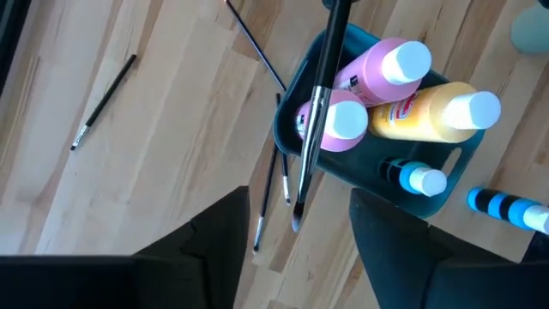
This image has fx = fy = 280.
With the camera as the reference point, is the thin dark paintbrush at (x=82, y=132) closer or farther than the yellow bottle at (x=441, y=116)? farther
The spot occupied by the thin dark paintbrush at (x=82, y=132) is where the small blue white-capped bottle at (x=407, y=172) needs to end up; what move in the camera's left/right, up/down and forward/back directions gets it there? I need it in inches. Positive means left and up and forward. [14.9, 1.9, 1.8]
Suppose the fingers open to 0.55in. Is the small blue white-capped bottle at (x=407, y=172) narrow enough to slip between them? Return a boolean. False
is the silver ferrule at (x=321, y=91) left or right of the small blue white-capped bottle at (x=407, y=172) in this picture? left
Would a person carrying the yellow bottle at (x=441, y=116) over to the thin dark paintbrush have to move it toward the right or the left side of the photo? left
